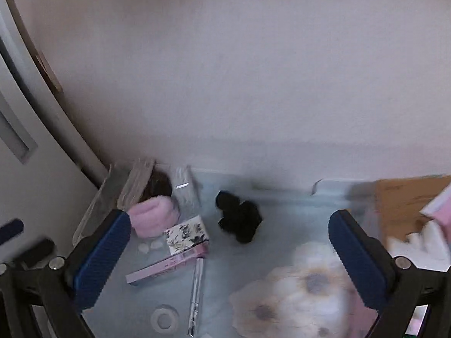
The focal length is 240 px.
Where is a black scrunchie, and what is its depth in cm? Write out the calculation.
Pixel: (238, 215)
Opposite edges: (215, 205), (257, 228)
Span in pixels = sqrt((257 - 215)^2 + (228 - 205)^2) = 48 px
Physical span: about 7.1 cm
Distance = focal length * physical span / span in pixels = 240 * 7.1 / 48 = 35.5 cm
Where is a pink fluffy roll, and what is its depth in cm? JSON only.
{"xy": [156, 215], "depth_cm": 34.8}
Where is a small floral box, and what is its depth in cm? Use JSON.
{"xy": [186, 234], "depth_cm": 33.6}
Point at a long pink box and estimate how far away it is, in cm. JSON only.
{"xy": [167, 265], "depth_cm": 30.5}
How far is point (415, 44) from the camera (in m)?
0.155
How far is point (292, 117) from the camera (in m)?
0.273
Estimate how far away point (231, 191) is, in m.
0.395
